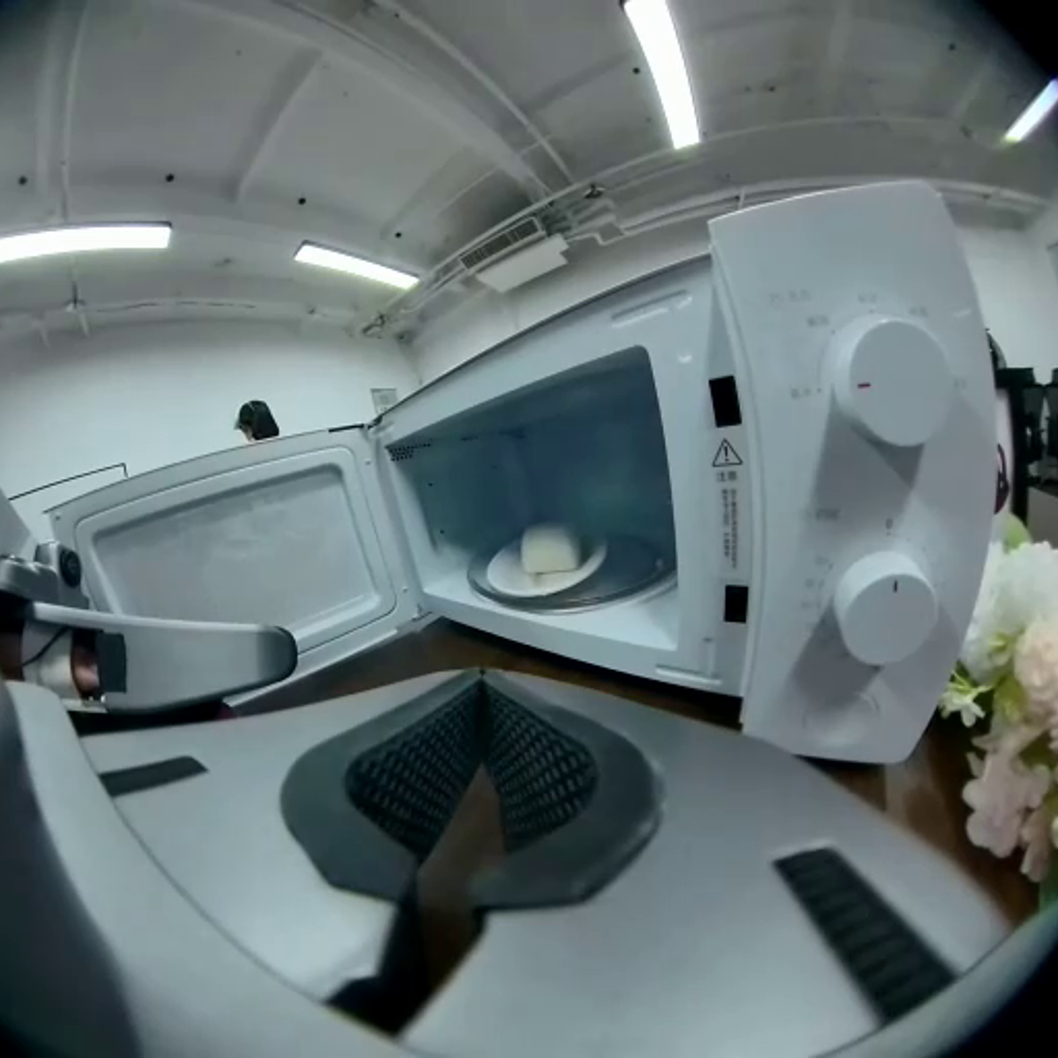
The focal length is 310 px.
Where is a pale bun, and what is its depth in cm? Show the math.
Location: (548, 552)
Opposite edges: (521, 550), (579, 550)
Size in pixels = 579 - 521 = 58 px
Real size ≈ 5.9 cm
Distance from the camera = focal length × real size / size in pixels = 310 × 5.9 / 58 = 31.5 cm
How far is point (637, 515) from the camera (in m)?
0.439
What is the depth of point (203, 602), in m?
0.240
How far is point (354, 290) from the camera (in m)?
3.085
